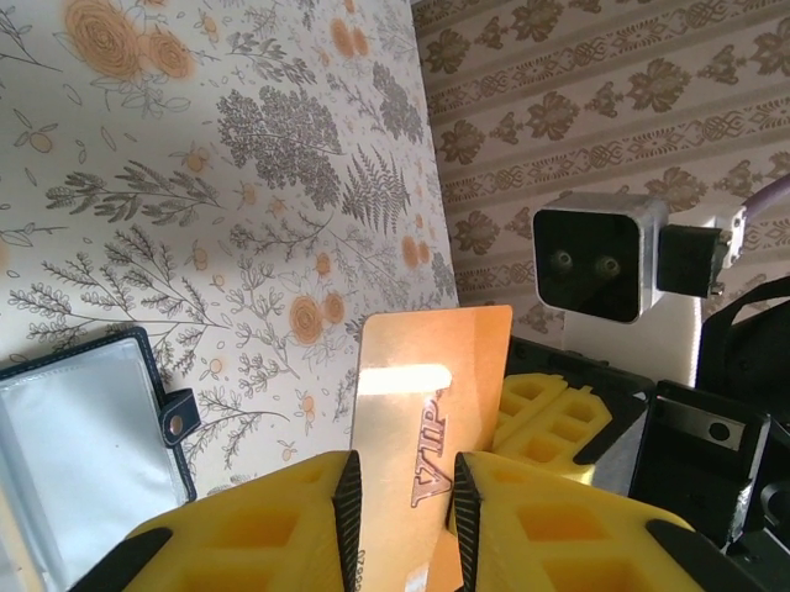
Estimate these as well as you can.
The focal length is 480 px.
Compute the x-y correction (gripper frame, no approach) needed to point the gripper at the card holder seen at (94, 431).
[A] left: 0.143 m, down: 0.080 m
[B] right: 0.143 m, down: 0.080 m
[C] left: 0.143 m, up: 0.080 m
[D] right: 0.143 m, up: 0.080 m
[A] left: 0.143 m, down: 0.080 m
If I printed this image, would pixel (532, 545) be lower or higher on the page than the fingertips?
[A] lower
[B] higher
[A] lower
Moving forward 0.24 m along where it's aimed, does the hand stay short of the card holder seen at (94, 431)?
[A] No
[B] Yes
[A] No
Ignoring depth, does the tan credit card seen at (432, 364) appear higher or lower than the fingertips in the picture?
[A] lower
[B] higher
[B] higher
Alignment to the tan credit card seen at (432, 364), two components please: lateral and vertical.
right: 0.006 m, up: 0.008 m
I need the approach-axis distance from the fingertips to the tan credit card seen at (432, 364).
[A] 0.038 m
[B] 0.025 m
[B] 0.025 m
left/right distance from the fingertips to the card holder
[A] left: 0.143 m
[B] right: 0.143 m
[A] left: 0.143 m
